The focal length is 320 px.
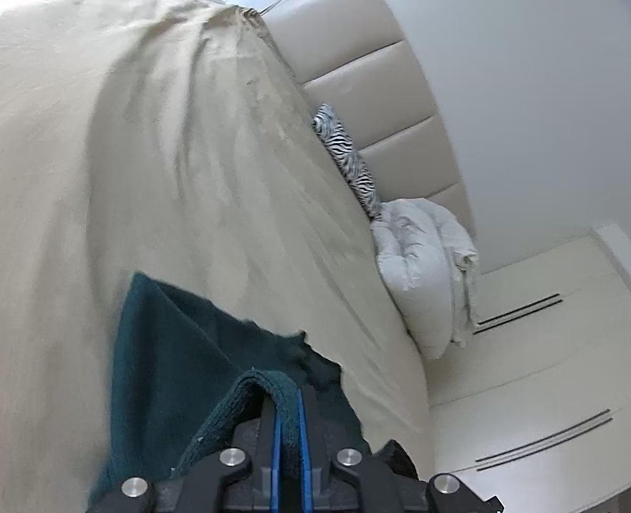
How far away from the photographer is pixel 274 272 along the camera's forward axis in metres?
0.44

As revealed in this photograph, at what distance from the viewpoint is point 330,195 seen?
1.06 metres

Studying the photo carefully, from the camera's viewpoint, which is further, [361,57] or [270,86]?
[361,57]

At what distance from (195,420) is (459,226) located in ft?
4.91

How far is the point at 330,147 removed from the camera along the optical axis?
1.43 metres

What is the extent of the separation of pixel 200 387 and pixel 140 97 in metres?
0.31

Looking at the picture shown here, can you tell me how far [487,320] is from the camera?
2188mm

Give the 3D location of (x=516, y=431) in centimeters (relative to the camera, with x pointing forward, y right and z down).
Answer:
(151.2, 131.1, 101.9)

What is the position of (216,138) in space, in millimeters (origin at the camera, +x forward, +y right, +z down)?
(429, -137, -174)

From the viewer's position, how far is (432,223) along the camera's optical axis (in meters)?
1.44

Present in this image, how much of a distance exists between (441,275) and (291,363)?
107.0cm

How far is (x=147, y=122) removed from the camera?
28.7 centimetres

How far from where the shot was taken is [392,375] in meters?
0.86

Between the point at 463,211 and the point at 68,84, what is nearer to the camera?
the point at 68,84

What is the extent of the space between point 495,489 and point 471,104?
233.7 cm

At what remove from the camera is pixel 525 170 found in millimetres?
1928

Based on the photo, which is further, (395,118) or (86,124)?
(395,118)
